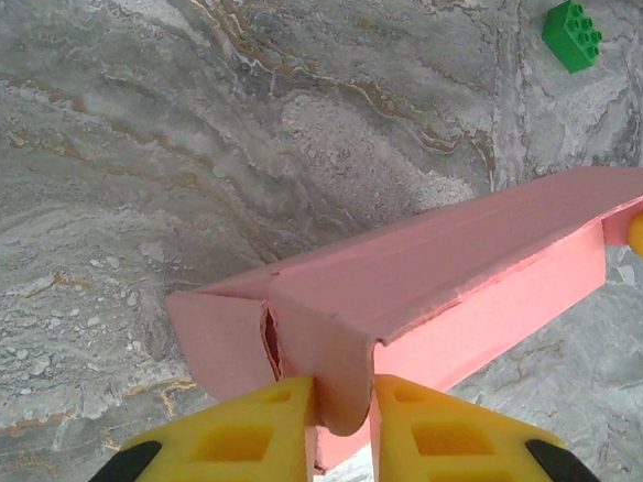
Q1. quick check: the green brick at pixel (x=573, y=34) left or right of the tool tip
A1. right

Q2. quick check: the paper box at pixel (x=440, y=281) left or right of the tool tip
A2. right

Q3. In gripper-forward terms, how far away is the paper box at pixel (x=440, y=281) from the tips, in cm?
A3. 0.9

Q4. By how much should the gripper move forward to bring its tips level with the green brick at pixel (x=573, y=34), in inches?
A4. 12.3

